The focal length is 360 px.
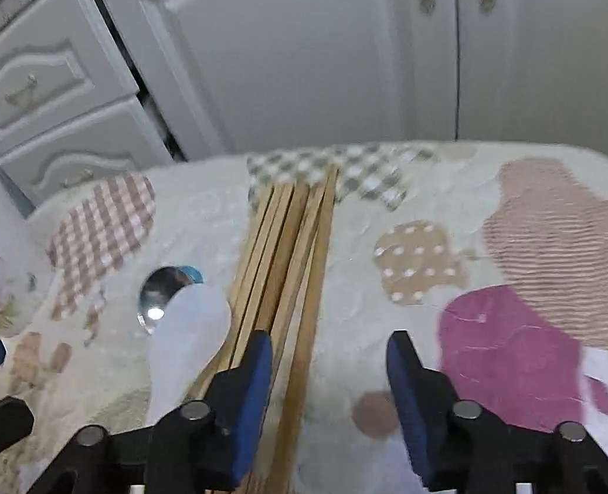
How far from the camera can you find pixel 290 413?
0.147m

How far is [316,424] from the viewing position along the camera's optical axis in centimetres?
14.2

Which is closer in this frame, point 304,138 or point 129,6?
point 129,6

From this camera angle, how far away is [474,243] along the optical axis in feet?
0.572

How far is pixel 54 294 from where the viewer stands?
236mm

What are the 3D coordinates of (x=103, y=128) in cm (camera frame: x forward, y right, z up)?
(50.0, -32.7, 19.2)

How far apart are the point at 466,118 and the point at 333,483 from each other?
0.485 metres

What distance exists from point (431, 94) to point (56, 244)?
1.549ft

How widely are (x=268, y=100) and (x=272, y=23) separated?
11.9 centimetres

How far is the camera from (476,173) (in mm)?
201

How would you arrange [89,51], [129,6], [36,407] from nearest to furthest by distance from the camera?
1. [36,407]
2. [129,6]
3. [89,51]

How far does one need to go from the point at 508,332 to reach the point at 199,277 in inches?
6.63

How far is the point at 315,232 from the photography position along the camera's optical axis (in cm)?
20.3

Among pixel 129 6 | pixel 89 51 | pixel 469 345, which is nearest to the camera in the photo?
pixel 469 345

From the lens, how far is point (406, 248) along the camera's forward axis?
0.183m

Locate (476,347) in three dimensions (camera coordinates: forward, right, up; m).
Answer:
(0.143, 0.076, -0.045)

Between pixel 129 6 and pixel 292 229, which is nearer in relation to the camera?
pixel 292 229

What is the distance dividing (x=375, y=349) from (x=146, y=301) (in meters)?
0.134

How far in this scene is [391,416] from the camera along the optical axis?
13.6 centimetres

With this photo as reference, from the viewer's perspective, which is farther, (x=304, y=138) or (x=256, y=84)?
(x=304, y=138)

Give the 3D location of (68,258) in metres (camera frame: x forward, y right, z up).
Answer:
(0.257, -0.199, -0.009)

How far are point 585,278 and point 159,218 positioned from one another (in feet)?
0.892

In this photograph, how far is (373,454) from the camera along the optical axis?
0.421 feet
